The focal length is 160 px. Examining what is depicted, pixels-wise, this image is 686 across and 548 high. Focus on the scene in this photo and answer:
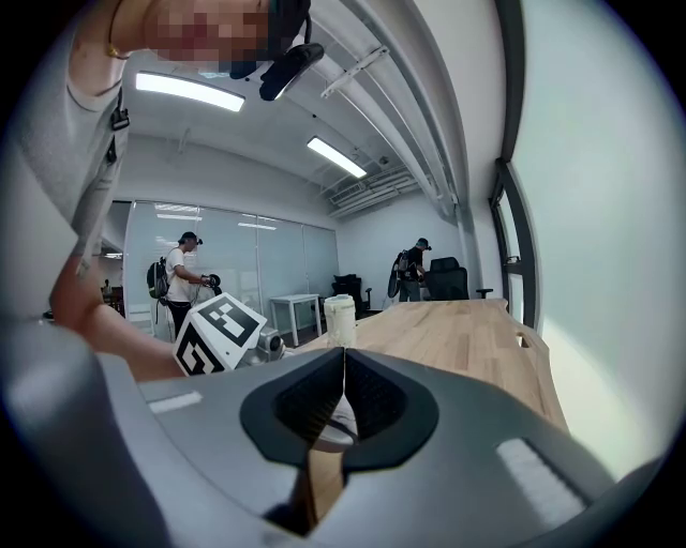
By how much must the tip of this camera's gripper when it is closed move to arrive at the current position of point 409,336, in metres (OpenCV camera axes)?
(0.240, 0.195, 0.445)

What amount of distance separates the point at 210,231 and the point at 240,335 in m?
3.072

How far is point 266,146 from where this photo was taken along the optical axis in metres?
2.306

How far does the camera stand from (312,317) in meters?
3.493

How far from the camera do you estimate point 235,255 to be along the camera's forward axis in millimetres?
2498

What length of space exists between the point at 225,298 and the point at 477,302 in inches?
46.79

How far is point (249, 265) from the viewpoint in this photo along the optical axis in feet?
8.776

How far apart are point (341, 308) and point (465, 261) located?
271.5cm

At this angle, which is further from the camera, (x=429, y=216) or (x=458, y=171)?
(x=429, y=216)

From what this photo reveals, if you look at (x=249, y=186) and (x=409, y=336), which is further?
(x=249, y=186)

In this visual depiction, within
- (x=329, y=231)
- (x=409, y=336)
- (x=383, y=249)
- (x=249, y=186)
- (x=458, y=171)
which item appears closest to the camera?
(x=409, y=336)

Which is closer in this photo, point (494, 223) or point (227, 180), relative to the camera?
point (494, 223)

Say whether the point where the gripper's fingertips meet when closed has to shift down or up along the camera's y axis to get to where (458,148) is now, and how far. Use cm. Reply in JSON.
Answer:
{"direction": "up", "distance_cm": 112.8}

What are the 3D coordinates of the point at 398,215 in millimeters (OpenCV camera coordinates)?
(1180, -1251, 3530)

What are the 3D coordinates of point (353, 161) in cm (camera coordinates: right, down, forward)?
(9.9, -174.0, 229.6)

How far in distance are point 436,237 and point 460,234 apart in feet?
2.223

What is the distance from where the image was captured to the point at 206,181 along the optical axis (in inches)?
80.83

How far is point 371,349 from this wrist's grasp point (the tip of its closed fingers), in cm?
44.1

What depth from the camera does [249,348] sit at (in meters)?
0.138

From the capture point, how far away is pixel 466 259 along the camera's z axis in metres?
2.282

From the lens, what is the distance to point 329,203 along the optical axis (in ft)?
14.273

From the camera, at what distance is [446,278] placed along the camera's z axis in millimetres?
1712

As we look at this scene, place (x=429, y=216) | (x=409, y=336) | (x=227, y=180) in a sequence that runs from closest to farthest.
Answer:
(x=409, y=336) < (x=227, y=180) < (x=429, y=216)

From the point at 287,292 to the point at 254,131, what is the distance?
303.0 cm

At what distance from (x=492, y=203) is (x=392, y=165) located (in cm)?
220.8

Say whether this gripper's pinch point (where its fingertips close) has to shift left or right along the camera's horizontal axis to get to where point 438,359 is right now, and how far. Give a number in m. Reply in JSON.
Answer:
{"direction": "right", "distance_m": 0.250}

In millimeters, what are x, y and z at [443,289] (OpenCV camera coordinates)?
(1110, 228, 1699)
